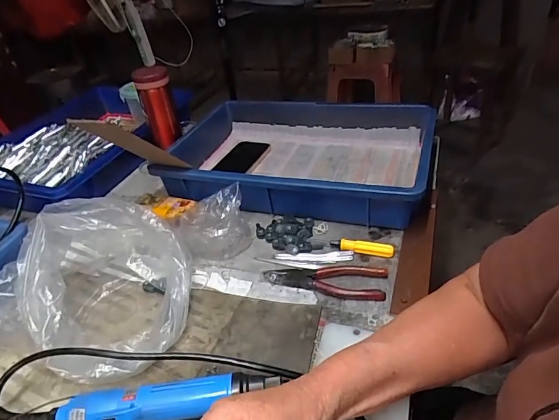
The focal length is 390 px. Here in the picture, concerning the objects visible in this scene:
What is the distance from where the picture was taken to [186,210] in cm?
59.9

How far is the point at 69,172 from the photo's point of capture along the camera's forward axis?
659 mm

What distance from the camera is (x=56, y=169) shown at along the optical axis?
2.160 feet

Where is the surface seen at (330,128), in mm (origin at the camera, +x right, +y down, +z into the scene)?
(97, -156, 745)

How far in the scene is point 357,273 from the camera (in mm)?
484

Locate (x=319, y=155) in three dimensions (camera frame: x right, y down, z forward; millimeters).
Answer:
(73, -100, 715)

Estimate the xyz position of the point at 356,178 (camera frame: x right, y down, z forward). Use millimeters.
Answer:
(127, -51, 642)

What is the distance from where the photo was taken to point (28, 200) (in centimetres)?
62.7

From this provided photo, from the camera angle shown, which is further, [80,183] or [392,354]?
[80,183]

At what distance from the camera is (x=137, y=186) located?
708 millimetres

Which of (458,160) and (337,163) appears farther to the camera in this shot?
(458,160)

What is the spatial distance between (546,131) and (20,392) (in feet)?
5.839

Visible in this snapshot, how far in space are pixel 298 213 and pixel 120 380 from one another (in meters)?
0.313

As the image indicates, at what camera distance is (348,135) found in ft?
2.408

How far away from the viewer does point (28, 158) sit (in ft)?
2.358

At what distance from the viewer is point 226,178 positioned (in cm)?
58.3

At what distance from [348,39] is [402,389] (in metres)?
1.400

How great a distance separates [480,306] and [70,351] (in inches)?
15.10

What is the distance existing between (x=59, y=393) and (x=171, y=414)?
145 mm

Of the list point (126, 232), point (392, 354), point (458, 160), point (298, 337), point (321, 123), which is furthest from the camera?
point (458, 160)

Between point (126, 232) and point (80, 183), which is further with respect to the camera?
point (80, 183)

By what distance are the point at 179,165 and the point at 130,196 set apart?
0.163 m

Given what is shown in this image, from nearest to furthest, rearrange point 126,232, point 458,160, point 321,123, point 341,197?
1. point 126,232
2. point 341,197
3. point 321,123
4. point 458,160
